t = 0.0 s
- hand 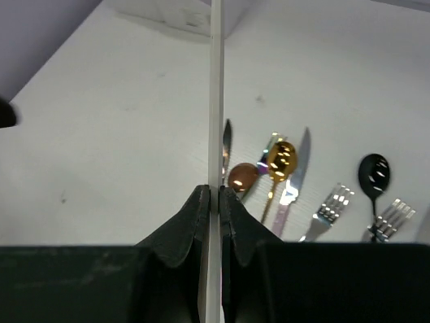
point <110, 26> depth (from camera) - 68 cm
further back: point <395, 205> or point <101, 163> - Point <101, 163>
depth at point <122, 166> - 52 cm
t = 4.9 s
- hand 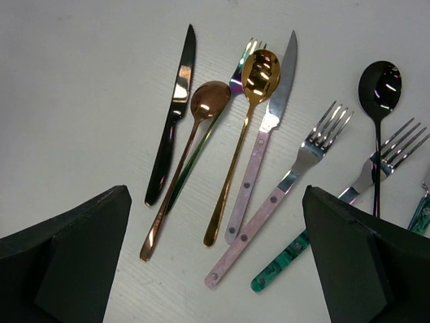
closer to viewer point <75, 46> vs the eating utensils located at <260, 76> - The eating utensils located at <260, 76>
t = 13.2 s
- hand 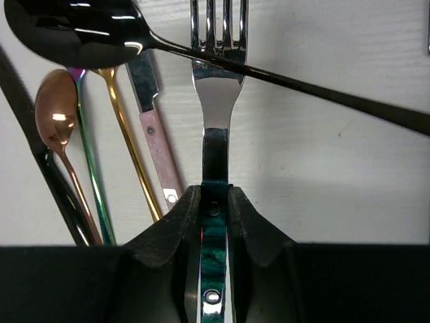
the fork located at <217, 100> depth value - 13 cm
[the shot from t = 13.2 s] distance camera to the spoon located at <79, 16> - 13 cm
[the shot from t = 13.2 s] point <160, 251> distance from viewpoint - 7 cm
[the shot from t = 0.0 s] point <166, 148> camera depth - 51 cm
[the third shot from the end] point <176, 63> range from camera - 58 cm
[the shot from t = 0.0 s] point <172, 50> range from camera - 60 cm
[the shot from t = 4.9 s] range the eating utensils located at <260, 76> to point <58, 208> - 27 cm
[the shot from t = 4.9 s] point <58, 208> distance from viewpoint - 36 cm
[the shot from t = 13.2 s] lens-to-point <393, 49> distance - 15 cm
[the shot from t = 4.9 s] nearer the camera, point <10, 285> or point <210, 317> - Point <10, 285>
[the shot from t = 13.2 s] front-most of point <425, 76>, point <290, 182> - Point <425, 76>
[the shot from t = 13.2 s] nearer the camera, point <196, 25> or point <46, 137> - Point <196, 25>
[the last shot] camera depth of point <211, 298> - 13 cm
